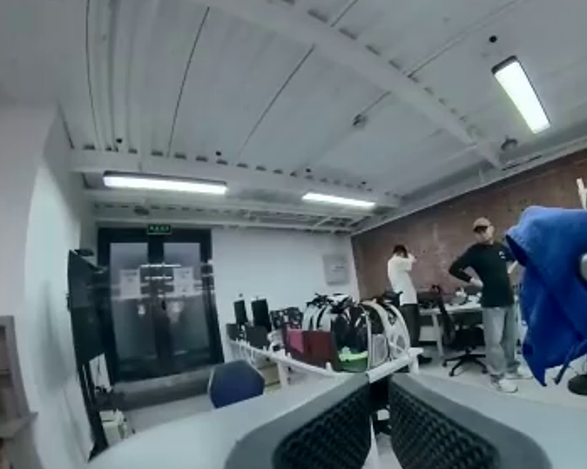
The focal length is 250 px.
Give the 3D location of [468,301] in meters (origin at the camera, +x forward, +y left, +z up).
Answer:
(3.100, -2.546, -1.008)

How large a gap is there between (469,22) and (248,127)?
2094 millimetres

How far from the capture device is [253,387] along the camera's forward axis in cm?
189.9

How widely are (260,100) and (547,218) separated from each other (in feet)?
7.830

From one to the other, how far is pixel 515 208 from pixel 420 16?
299.9cm

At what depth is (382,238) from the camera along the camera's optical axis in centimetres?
505.1

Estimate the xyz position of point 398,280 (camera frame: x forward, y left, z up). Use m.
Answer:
(3.309, -1.447, -0.656)

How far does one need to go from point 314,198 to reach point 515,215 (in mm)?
2918

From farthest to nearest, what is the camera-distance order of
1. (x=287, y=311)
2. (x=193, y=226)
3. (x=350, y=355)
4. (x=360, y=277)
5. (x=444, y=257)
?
1. (x=360, y=277)
2. (x=193, y=226)
3. (x=444, y=257)
4. (x=287, y=311)
5. (x=350, y=355)

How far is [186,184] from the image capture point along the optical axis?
2.568m

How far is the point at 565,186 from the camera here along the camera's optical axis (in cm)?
209.9

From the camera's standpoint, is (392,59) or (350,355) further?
(392,59)

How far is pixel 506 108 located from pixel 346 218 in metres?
3.678

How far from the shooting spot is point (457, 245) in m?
3.524

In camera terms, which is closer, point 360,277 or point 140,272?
point 140,272

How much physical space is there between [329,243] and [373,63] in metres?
4.296

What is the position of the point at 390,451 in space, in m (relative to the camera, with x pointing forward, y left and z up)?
(1.392, -0.588, -1.583)

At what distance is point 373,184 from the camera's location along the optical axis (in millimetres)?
4042

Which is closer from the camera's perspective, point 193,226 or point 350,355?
point 350,355

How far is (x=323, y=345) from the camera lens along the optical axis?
1.532m

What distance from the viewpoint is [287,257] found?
5.172 meters

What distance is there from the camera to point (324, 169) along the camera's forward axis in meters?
3.482

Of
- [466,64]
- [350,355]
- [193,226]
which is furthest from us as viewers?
[193,226]
